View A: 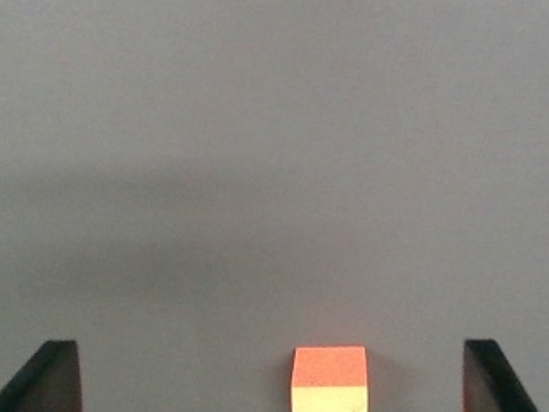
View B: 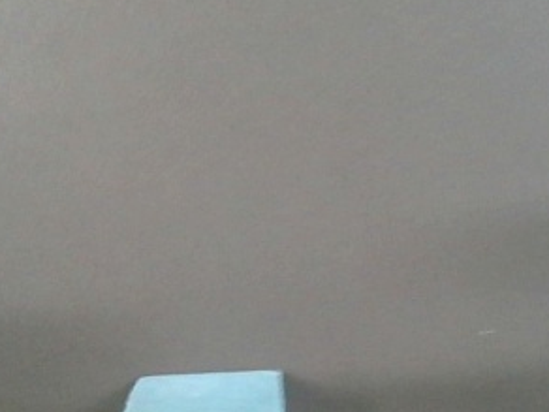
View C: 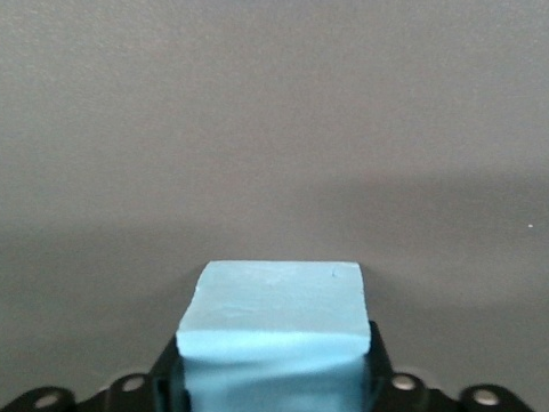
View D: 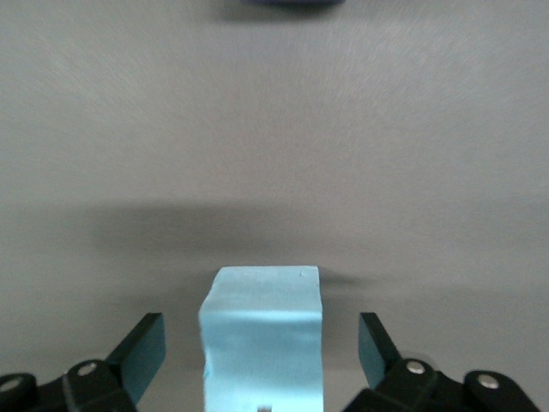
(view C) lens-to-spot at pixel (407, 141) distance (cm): 17.3
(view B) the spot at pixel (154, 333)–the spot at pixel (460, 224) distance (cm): 13.4
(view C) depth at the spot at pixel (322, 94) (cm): 17.0
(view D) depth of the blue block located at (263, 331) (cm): 14.9
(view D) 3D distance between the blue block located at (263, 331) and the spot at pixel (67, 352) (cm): 17.0
